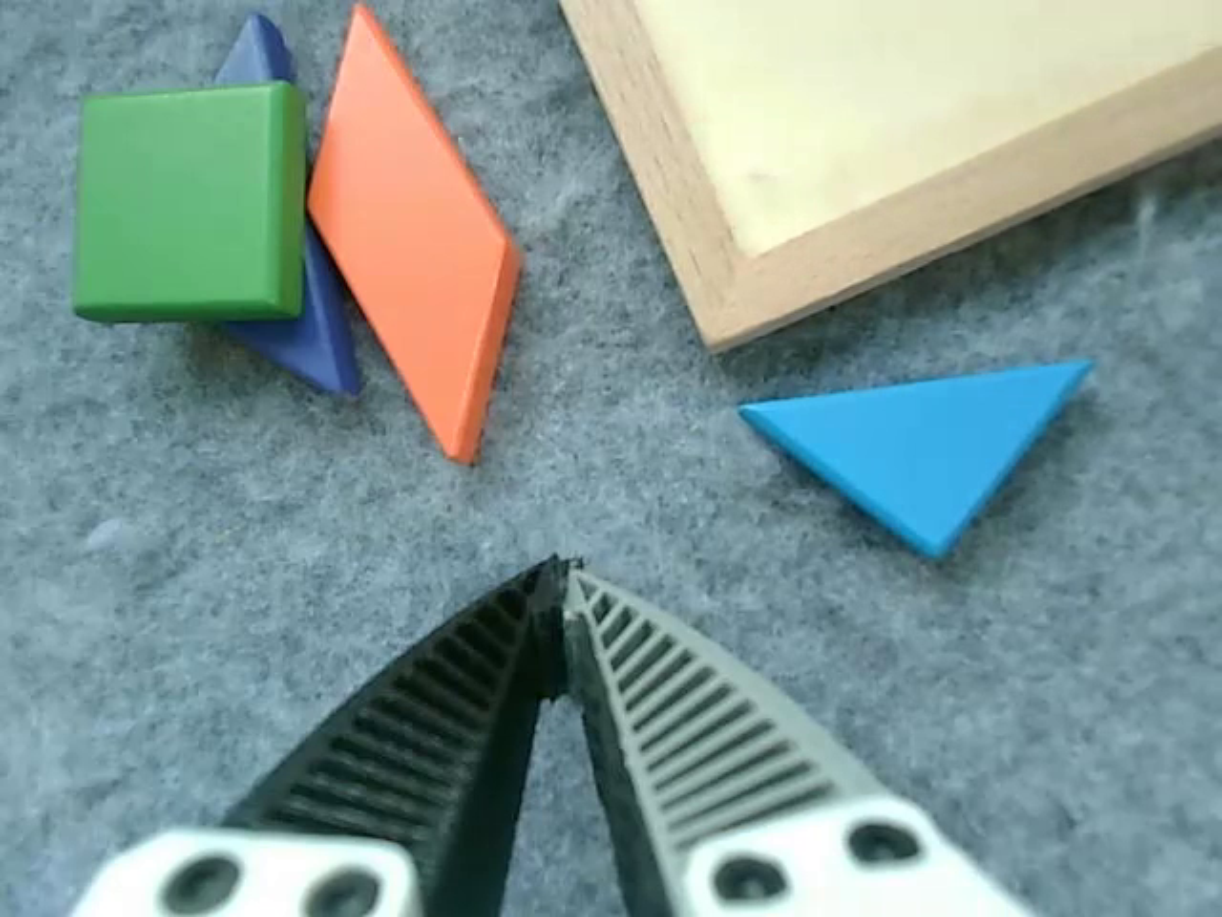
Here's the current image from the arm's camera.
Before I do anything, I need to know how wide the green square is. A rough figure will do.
roughly 4 cm
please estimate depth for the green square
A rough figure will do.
roughly 13 cm
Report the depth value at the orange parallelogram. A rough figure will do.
roughly 13 cm
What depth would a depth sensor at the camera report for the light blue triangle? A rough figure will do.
roughly 11 cm
